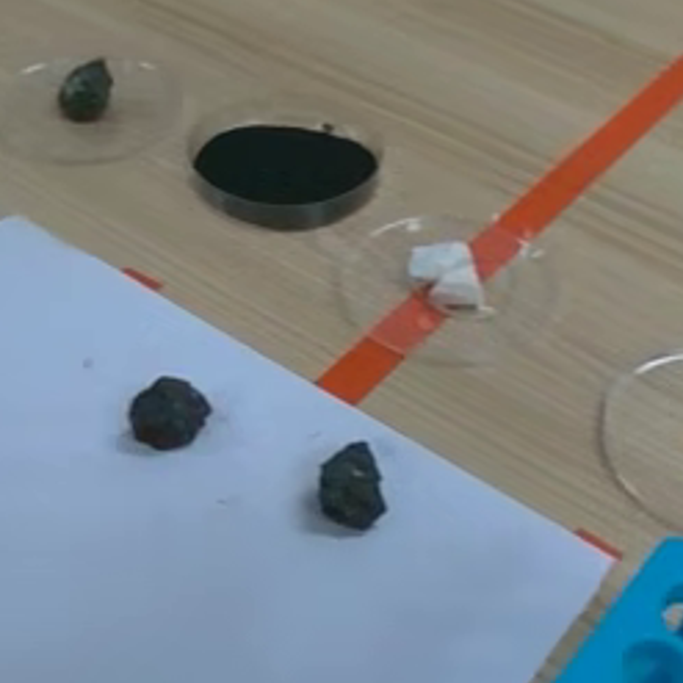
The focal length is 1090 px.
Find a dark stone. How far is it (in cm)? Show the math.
Position in the image: (352, 501)
Opposite edges: (343, 451), (357, 530)
Span in the image = √((357 − 343)² + (530 − 451)²) = 80 px
Real span ≈ 2.8 cm
Distance = focal length × real span / span in the image = 1090 × 2.8 / 80 = 38.1 cm
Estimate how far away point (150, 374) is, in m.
0.415
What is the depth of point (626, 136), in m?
0.538
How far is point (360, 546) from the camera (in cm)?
37.3
